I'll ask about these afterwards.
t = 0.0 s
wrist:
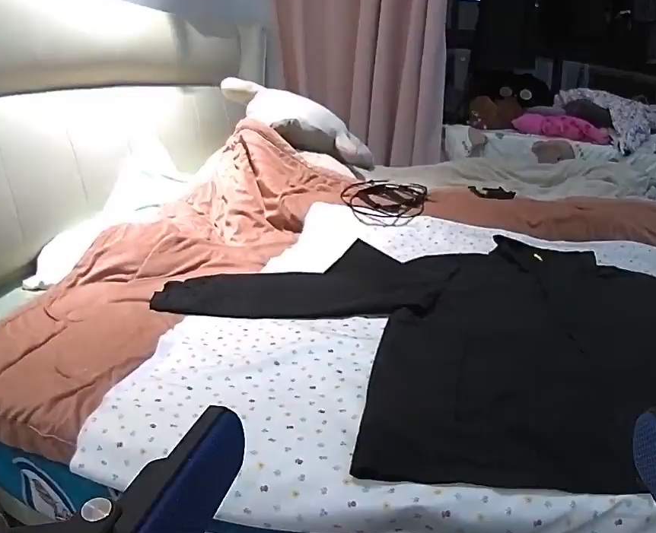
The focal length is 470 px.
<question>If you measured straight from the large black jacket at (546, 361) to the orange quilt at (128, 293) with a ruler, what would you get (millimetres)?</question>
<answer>730 mm</answer>
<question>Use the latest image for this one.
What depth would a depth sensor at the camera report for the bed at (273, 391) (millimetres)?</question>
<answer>545 mm</answer>
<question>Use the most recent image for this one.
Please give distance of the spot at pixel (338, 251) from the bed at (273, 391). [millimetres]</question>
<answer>559 mm</answer>
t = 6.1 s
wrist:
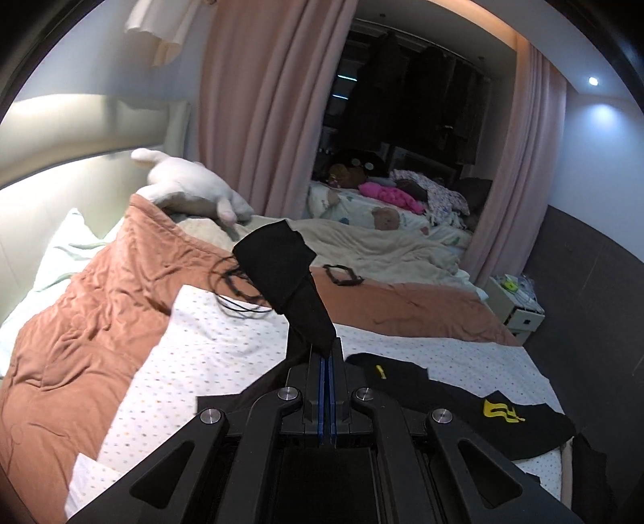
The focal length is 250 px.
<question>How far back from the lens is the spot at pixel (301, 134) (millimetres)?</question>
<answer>1191 mm</answer>
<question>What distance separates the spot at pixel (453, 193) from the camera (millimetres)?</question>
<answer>1657 mm</answer>
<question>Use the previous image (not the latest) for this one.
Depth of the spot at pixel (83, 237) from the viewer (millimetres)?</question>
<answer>1000 mm</answer>
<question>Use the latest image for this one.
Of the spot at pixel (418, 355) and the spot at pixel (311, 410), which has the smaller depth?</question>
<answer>the spot at pixel (311, 410)</answer>
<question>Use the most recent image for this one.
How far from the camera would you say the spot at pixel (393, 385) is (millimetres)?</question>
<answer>567 mm</answer>
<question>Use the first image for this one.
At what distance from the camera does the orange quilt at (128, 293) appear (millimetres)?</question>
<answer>830 mm</answer>
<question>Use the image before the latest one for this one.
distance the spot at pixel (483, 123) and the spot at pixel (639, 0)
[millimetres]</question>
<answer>1125 mm</answer>
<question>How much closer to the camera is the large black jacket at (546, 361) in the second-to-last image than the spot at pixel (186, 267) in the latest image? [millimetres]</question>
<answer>96 mm</answer>
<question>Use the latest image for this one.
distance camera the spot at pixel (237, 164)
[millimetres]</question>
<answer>1277 mm</answer>
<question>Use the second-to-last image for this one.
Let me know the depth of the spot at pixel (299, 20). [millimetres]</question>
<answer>1902 mm</answer>
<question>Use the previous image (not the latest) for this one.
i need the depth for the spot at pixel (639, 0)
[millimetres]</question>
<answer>1708 mm</answer>
